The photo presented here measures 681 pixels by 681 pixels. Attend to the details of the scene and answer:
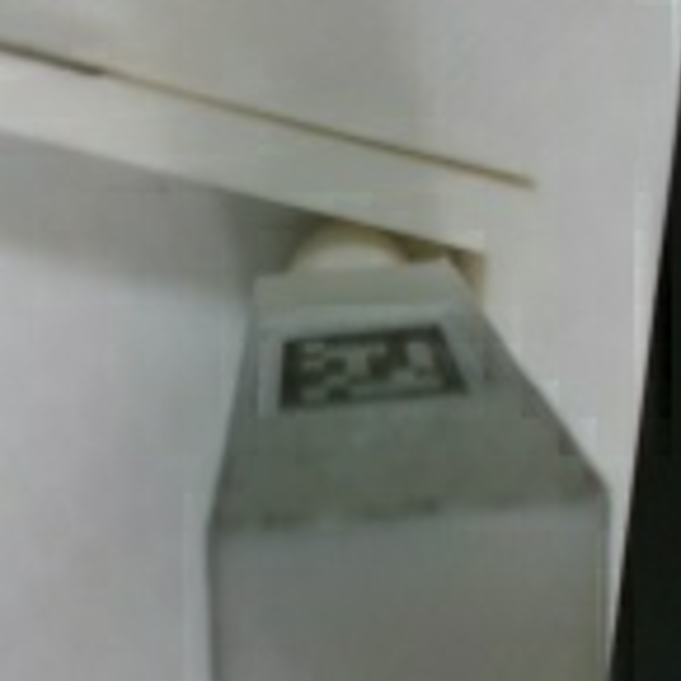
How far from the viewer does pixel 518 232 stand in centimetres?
11.6

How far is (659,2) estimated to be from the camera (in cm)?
11.2

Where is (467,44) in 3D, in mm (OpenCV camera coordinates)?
(19, -25, 112)

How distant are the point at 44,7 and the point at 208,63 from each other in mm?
25

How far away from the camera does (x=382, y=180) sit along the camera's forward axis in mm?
115

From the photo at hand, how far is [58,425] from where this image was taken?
0.15 meters

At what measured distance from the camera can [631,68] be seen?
113mm

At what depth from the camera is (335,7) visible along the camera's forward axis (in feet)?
0.37

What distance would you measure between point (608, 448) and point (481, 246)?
28 millimetres

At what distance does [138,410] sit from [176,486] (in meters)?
0.01

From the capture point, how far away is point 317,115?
0.11 m

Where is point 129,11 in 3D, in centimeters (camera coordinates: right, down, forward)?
(-3.2, -2.8, 11.2)

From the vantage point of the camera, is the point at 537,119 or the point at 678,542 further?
the point at 678,542

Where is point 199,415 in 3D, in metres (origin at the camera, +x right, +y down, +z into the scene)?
(-0.028, 0.008, 0.146)

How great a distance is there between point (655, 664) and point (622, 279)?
60mm

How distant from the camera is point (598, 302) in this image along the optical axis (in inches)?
4.60

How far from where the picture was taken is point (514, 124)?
0.11 meters

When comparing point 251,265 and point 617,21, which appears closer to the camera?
point 617,21

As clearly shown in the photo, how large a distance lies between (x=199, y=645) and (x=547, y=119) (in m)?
0.09

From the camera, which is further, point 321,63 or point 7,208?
point 7,208
